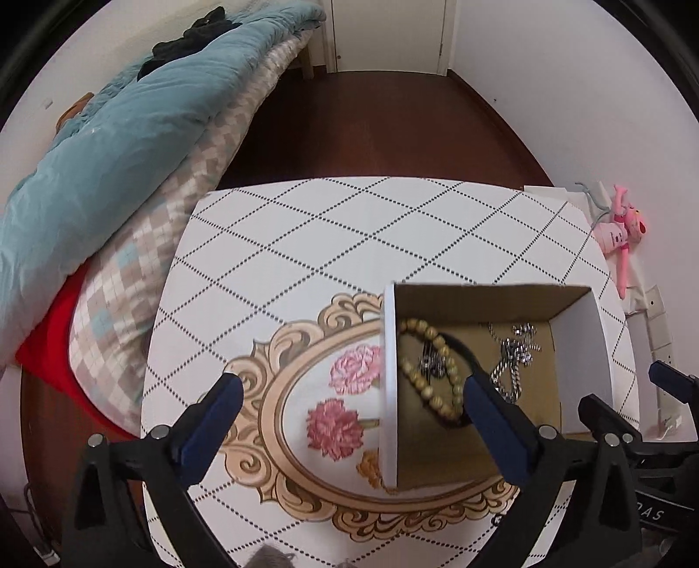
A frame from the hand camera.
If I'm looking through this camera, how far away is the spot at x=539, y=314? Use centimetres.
19.9 centimetres
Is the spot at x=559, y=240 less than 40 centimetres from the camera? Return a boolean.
True
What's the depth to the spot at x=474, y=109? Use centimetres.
122.3 centimetres
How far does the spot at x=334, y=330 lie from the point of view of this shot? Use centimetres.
22.1 centimetres
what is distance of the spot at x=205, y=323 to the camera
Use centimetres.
22.6 centimetres
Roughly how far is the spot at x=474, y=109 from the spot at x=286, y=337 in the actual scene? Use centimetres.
174.7 centimetres
